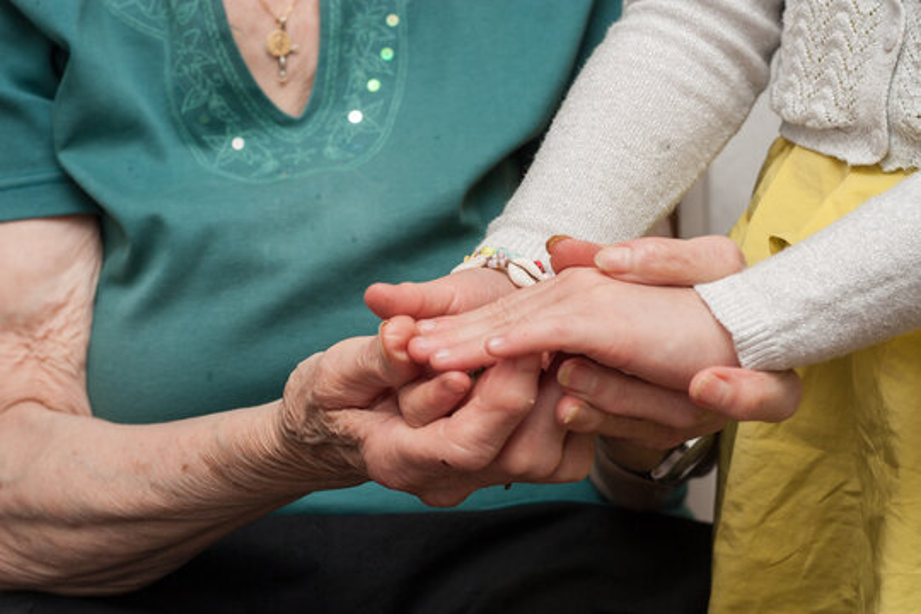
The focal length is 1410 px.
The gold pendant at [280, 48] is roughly 1.9 cm across.
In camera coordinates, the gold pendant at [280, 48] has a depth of 93.0 cm.
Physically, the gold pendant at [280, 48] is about 4.2 cm in length.
